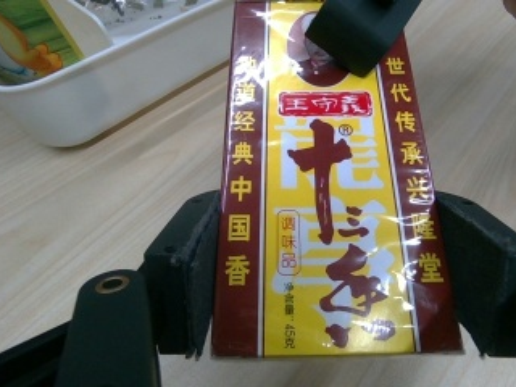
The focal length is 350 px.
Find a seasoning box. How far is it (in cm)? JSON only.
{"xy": [332, 286], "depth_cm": 7.6}
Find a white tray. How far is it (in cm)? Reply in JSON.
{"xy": [65, 107], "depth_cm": 18.1}
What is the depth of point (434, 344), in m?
0.073
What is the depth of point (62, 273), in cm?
16.3
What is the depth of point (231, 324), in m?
0.072
